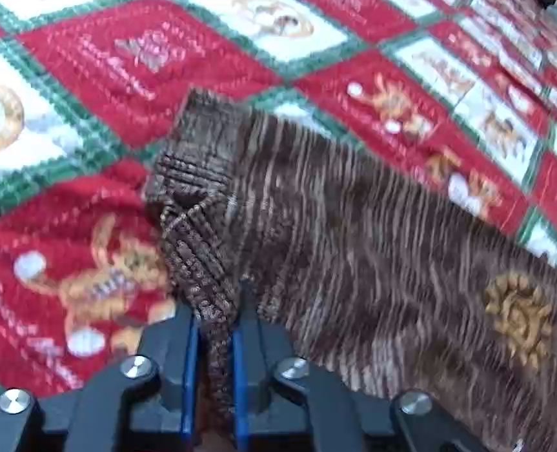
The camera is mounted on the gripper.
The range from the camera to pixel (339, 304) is 5.3 inches.
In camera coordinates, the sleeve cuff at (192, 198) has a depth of 5.0 inches.
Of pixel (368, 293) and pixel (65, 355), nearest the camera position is pixel (65, 355).
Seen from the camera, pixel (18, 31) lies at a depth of 5.6 inches.
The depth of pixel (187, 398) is 2.9 inches.
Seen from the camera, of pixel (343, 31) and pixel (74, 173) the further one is pixel (343, 31).
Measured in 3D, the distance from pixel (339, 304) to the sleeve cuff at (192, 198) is 2.4 inches.
